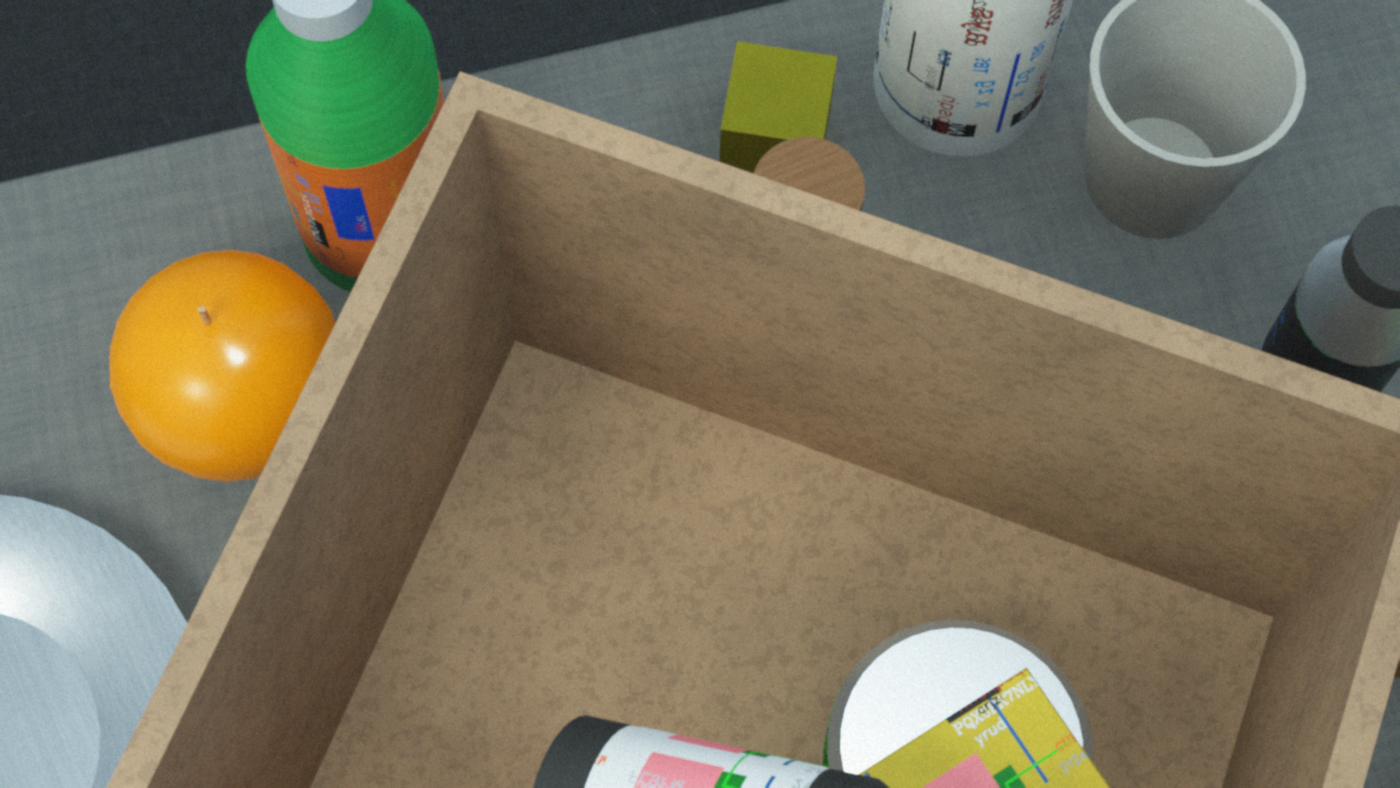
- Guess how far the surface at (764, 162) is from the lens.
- 0.780 m.
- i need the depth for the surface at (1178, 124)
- 0.845 m.
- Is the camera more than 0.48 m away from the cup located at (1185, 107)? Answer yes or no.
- Yes.
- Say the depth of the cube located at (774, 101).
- 0.810 m.
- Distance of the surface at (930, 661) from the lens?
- 0.731 m.
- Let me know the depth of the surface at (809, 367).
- 0.733 m.
